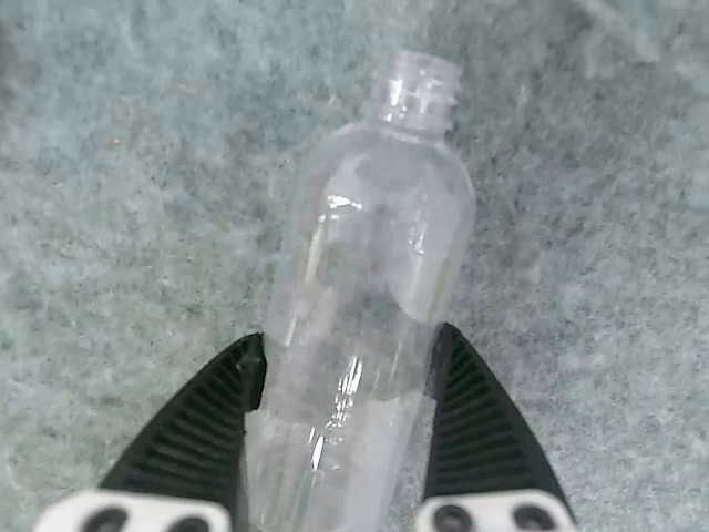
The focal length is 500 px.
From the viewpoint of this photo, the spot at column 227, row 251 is 6 inches away.
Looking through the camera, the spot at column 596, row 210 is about 6 inches away.
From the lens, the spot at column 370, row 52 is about 6 inches away.
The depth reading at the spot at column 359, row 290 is 5 inches.
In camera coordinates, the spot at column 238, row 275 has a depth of 6 inches.
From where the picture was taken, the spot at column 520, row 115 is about 6 inches away.
